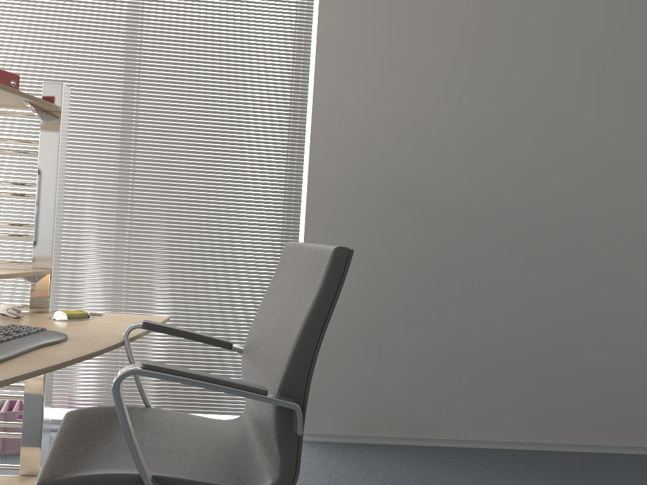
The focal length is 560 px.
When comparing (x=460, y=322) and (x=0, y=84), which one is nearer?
(x=0, y=84)

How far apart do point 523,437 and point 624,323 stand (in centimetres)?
84

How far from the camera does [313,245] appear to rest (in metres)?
1.46

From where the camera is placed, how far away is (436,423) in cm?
300

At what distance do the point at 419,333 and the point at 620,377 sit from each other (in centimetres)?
115

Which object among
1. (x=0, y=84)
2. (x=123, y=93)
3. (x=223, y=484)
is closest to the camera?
(x=223, y=484)

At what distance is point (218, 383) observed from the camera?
1.17 m

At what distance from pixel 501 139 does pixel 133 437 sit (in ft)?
8.21

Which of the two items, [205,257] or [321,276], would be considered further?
[205,257]

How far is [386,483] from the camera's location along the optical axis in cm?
248

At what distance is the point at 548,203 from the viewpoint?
3.03 metres

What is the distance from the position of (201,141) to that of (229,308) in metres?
0.90

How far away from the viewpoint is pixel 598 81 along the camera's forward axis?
3.05 meters

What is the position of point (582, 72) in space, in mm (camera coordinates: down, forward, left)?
(-920, 3039, -1403)

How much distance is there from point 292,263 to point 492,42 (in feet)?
6.79

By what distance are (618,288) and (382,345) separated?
1.34 m

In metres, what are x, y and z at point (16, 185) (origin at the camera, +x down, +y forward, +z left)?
(-0.21, 2.04, 1.12)

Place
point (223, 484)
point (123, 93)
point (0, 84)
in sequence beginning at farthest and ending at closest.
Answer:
point (123, 93) → point (0, 84) → point (223, 484)

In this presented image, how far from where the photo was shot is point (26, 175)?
115 inches

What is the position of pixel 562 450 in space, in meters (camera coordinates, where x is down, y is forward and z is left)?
(1.12, 3.02, -1.29)

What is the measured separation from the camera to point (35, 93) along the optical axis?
291 centimetres

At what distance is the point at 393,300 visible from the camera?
2.98m
